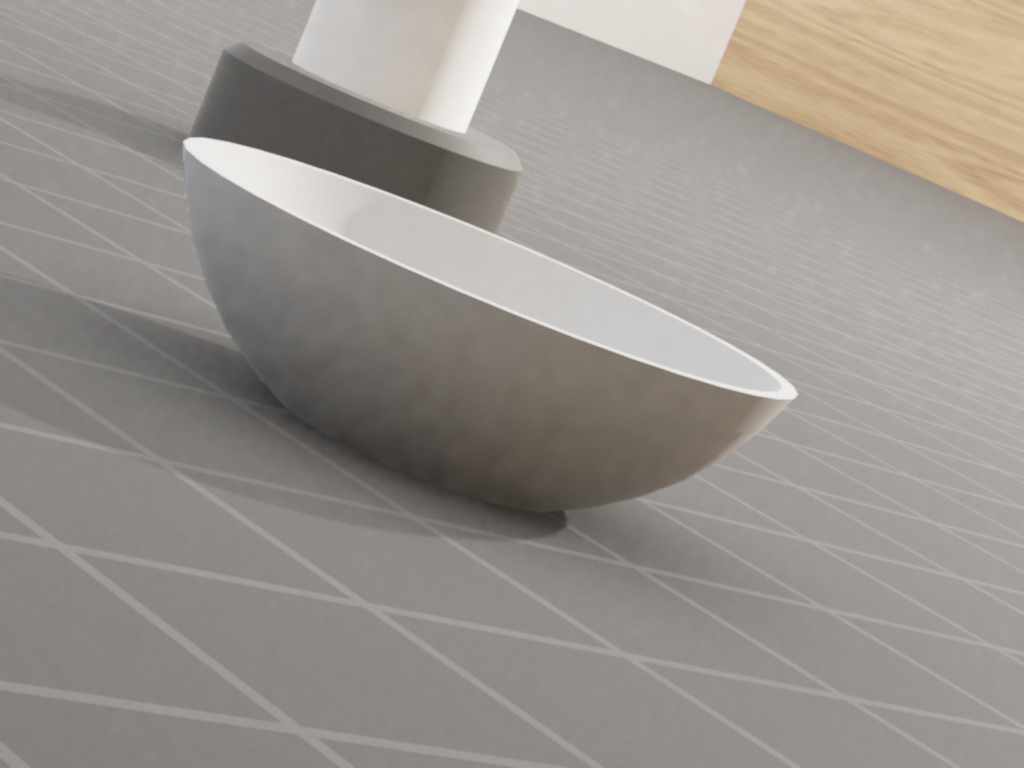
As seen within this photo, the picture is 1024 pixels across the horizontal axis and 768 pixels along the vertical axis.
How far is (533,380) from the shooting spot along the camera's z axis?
521 mm

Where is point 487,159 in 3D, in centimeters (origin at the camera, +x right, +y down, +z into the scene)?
(-0.7, -6.5, 90.3)

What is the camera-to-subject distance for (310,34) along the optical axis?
91.7 centimetres

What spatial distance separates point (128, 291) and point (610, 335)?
0.096 metres

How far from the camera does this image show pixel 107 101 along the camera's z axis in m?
0.959

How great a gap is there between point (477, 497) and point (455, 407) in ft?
0.103

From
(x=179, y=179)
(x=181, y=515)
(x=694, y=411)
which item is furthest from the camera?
(x=179, y=179)

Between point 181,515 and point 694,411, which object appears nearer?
point 181,515

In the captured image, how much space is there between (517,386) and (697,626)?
50 millimetres

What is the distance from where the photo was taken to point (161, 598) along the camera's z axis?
1.297 feet

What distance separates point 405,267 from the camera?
1.688 ft

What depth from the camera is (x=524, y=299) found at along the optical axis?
24.68 inches

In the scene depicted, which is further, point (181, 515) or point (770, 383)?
point (770, 383)

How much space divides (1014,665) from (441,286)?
16.7cm

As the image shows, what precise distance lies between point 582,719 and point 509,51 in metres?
2.381

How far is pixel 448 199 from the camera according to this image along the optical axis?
898 mm

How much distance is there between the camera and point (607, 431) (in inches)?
20.90

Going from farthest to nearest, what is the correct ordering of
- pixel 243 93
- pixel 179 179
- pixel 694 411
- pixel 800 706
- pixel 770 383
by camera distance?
1. pixel 243 93
2. pixel 179 179
3. pixel 770 383
4. pixel 694 411
5. pixel 800 706

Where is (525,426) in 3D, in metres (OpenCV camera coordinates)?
(0.002, 0.007, 0.528)

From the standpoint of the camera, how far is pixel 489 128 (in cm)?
159.5

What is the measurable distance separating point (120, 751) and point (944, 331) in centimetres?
119.8

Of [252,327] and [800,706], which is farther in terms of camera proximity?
[252,327]

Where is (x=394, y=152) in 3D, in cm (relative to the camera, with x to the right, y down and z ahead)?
(-3.3, -6.5, 88.6)
